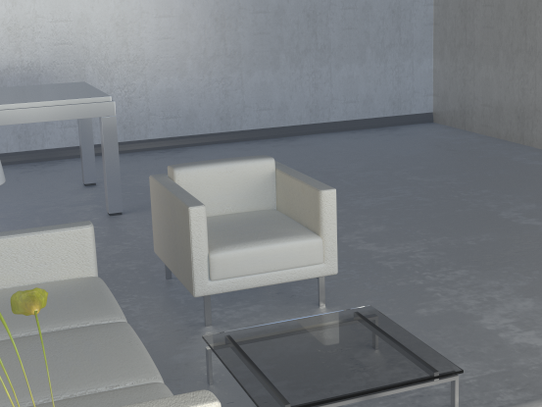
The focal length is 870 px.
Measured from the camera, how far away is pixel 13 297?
6.34 ft

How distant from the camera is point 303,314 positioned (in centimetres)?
427

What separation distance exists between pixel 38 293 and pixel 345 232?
3809 millimetres

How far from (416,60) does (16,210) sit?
4926mm

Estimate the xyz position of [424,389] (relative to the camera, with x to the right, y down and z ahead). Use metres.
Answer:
(0.61, 0.73, 3.44)

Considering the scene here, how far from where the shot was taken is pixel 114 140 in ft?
20.1

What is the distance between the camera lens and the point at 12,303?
195 cm

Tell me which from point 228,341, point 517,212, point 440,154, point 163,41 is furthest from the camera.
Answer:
point 163,41

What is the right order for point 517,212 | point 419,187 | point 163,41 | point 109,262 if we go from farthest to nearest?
point 163,41
point 419,187
point 517,212
point 109,262

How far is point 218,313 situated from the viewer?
432 centimetres

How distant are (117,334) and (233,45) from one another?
6.02 metres

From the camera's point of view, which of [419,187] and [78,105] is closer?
[78,105]

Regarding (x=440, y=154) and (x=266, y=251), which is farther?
(x=440, y=154)

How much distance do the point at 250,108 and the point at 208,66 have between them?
2.08 feet

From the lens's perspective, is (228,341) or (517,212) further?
(517,212)

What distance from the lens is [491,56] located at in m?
8.60

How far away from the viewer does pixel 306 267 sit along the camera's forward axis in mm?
4274

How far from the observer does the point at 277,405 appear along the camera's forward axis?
2958mm

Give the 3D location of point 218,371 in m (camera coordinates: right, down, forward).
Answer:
(-0.22, 0.70, 3.68)

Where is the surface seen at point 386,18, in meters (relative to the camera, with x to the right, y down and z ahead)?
(1.25, -2.00, 9.31)

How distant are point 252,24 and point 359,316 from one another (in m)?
5.61

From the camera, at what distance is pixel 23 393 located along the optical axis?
2.70 m

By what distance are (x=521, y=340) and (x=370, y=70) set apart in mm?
5889
